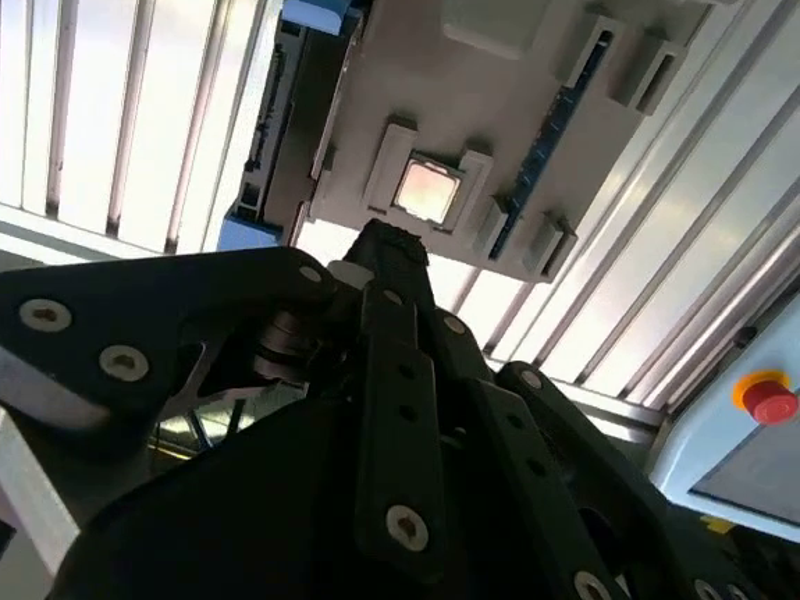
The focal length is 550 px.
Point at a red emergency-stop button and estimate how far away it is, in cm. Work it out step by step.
Position in the image: (770, 401)
Edges: (754, 417), (784, 387)
Span in the image = sqrt((784 - 754)^2 + (417 - 387)^2) = 42 px
Real span: about 2.7 cm
Depth = focal length * real span / span in the image = 550 * 2.7 / 42 = 35.4 cm
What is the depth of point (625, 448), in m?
0.465
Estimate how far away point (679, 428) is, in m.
0.409
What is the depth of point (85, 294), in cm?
7.9
